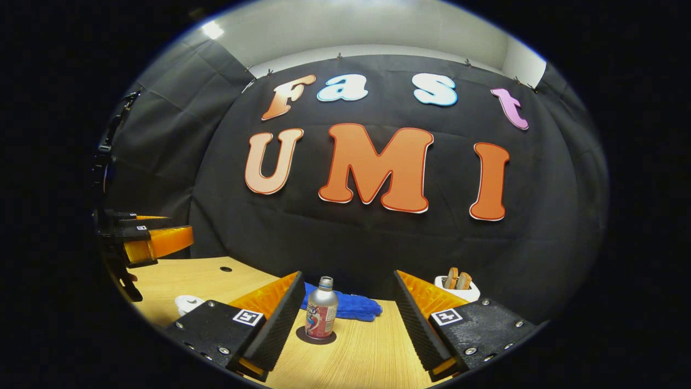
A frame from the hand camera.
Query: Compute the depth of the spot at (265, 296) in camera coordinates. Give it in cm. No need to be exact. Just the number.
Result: 9
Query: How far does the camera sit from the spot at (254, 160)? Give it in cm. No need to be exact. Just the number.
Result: 69
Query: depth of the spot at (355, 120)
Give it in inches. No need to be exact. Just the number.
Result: 24
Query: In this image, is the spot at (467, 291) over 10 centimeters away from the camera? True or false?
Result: True
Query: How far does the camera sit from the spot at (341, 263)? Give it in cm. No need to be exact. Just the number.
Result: 55
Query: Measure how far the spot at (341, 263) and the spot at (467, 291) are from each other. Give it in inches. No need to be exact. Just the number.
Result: 16
